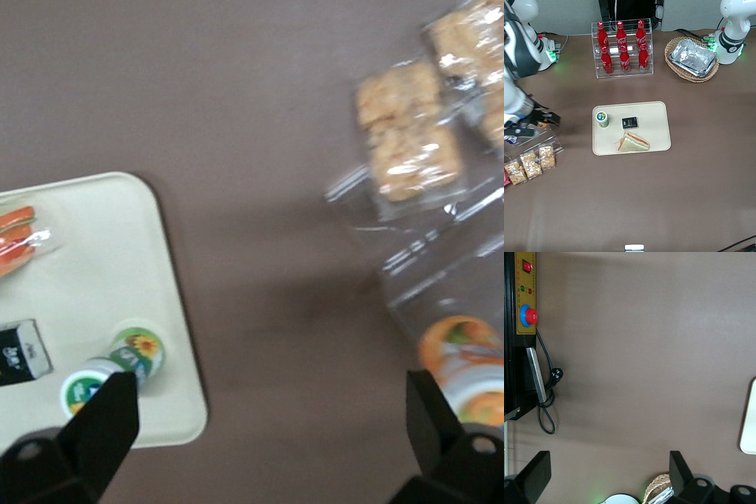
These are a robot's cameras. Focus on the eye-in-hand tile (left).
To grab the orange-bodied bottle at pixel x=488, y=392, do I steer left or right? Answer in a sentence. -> In this image, the orange-bodied bottle at pixel x=488, y=392 sits on the gripper's right.
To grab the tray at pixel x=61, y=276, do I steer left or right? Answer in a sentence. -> In this image, the tray at pixel x=61, y=276 sits on the gripper's left.
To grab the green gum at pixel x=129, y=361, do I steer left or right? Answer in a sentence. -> In this image, the green gum at pixel x=129, y=361 sits on the gripper's left.
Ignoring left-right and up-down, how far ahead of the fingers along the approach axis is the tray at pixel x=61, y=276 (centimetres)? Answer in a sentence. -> The fingertips would draw even with the tray at pixel x=61, y=276 after a forward move of 27.1 centimetres.
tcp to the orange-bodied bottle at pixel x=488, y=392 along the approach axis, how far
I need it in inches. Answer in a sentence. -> Only counting the approach direction, the orange-bodied bottle at pixel x=488, y=392 is forward of the fingertip plane by 2.7 inches.
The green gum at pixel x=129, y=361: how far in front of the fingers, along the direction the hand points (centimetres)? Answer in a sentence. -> Counting only the direction the gripper points, the green gum at pixel x=129, y=361 is ahead of the jaw tips by 22.6 centimetres.
